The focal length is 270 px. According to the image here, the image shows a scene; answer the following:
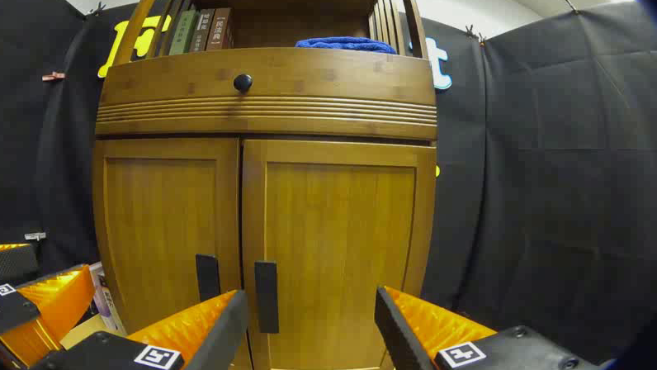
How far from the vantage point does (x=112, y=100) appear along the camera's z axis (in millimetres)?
301

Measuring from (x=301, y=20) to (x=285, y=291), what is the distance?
85.3 cm

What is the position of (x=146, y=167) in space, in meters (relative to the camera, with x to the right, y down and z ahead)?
(-0.273, -0.028, 0.329)

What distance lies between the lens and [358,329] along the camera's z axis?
1.254 feet

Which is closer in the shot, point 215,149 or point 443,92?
point 215,149

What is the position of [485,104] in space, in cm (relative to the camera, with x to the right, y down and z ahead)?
(75.6, -42.0, 104.2)

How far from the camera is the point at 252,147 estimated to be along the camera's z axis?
34.2 cm

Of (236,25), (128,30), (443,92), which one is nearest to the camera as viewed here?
(128,30)

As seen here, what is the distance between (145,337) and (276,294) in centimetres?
28.8

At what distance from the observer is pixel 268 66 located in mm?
333

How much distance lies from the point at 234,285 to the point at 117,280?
0.786 feet

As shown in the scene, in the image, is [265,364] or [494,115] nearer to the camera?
[265,364]

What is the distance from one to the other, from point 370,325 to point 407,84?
0.439 meters

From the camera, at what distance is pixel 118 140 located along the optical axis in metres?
0.315

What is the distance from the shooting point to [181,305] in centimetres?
35.2

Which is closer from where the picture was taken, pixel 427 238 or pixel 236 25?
pixel 427 238

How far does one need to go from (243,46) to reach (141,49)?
0.420m

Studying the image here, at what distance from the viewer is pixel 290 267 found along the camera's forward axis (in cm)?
36.1

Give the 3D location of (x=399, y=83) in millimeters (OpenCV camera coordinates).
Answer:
(108, -168, 354)

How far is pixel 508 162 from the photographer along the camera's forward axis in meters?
0.928

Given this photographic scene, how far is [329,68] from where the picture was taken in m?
0.343

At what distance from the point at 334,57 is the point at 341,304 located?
422 mm

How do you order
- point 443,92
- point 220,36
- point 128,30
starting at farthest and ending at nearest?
point 443,92, point 220,36, point 128,30
